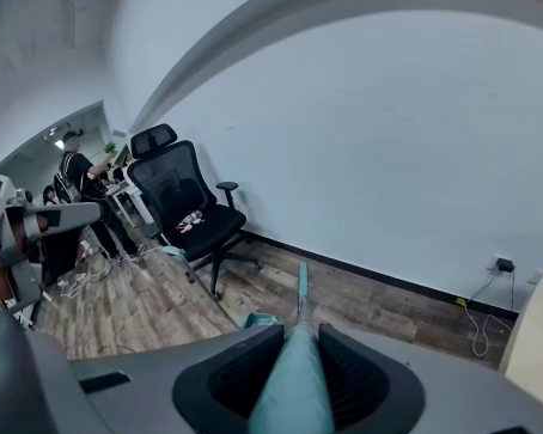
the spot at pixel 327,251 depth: 117.7 cm
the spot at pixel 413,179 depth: 57.7 cm
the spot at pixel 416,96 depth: 42.9 cm
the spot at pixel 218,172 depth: 155.6 cm
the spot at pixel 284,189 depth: 113.0 cm
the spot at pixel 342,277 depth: 109.2 cm
